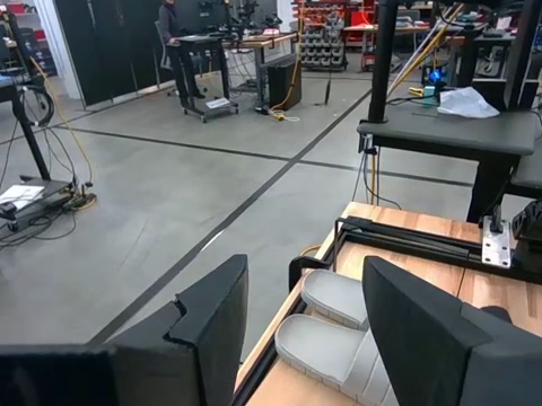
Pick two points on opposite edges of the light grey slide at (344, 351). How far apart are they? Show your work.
Physical span ~ 8.8 cm
Edge pixels: (327, 384), (356, 331)
Span in the image = sqrt((356 - 327)**2 + (384 - 331)**2) = 60 px
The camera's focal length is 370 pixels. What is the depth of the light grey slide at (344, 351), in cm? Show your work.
Depth = focal length * physical span / span in the image = 370 * 8.8 / 60 = 54.3 cm
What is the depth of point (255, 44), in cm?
444.5
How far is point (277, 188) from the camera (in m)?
2.986
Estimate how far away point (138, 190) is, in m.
3.162
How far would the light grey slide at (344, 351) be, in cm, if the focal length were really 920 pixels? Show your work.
Depth = focal length * physical span / span in the image = 920 * 8.8 / 60 = 134.9 cm
